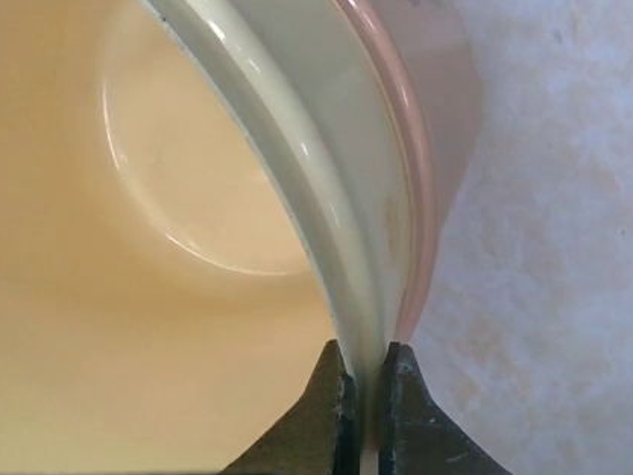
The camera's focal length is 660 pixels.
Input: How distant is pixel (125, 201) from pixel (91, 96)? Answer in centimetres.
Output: 4.2 cm.
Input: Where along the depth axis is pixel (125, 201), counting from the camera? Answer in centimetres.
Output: 27.4 cm.
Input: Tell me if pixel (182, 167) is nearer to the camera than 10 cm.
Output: No.
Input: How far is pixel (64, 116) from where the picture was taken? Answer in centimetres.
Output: 26.1 cm.
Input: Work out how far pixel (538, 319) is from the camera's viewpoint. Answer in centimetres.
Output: 49.3 cm.
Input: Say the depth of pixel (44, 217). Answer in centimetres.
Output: 26.9 cm.
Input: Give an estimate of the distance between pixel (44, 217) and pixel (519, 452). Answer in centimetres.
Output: 40.9 cm.
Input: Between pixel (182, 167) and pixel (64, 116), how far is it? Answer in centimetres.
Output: 4.9 cm.
